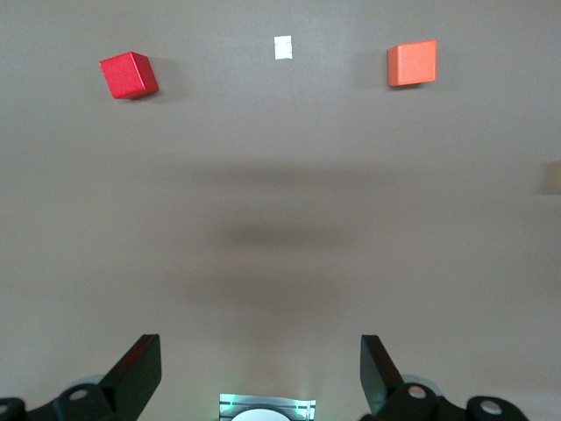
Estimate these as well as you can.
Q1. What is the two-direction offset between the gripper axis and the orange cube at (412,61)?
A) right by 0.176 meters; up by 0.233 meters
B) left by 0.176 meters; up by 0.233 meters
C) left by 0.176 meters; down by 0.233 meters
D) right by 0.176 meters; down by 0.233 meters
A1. A) right by 0.176 meters; up by 0.233 meters

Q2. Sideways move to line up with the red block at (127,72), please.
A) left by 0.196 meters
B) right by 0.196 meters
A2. A) left by 0.196 meters

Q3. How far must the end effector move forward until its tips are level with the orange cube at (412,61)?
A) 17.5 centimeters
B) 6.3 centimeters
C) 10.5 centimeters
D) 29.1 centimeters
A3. D) 29.1 centimeters

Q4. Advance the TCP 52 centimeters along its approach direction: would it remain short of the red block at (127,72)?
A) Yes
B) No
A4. B) No

